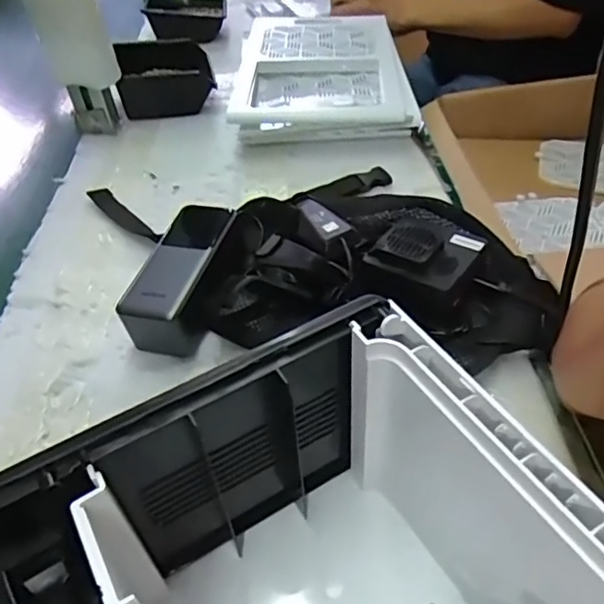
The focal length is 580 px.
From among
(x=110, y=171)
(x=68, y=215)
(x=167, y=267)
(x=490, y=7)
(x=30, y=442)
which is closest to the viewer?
(x=30, y=442)

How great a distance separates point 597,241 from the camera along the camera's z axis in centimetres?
70.9

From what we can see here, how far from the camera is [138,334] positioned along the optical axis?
450mm

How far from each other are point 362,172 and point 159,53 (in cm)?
41.1

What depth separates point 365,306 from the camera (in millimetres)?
277

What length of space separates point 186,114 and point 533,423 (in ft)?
2.04

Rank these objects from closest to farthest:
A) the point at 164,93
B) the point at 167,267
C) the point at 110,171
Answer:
the point at 167,267 → the point at 110,171 → the point at 164,93

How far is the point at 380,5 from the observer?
1064 millimetres

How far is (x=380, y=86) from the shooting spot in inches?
30.26

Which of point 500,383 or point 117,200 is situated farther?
point 117,200

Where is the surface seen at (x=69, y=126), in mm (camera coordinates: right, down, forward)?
(-305, -231, 767)

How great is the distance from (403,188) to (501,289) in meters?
0.21

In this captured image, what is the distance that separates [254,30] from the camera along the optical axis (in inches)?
37.51

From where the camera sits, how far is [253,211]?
564 mm

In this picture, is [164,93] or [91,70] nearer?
[91,70]

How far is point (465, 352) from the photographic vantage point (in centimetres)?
42.8

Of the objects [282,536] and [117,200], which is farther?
[117,200]

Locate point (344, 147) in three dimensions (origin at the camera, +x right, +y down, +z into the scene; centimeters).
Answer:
(5.3, -19.0, 71.7)

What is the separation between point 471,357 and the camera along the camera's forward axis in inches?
16.83

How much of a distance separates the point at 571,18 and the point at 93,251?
93.5cm

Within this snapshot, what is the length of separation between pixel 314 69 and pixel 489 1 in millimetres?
432

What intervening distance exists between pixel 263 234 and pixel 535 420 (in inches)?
11.29

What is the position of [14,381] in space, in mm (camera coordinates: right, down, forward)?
(-220, 61, 447)
